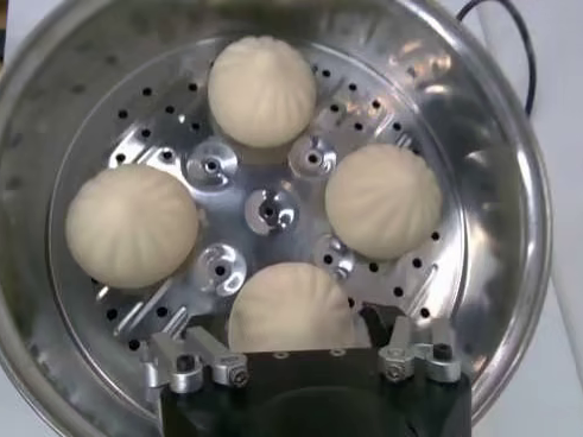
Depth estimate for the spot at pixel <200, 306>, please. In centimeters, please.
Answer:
25.0 centimetres
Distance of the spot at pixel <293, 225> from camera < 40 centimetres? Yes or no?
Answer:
yes
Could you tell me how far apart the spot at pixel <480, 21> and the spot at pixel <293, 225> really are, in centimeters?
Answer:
45.9 centimetres
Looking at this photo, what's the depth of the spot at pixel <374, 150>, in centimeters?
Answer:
24.7 centimetres
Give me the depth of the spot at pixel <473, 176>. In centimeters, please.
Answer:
25.0 centimetres
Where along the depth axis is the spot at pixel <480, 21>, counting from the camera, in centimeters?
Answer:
53.7 centimetres
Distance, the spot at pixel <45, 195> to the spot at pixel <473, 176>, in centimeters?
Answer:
26.4 centimetres
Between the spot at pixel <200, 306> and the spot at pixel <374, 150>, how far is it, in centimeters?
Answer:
14.9 centimetres
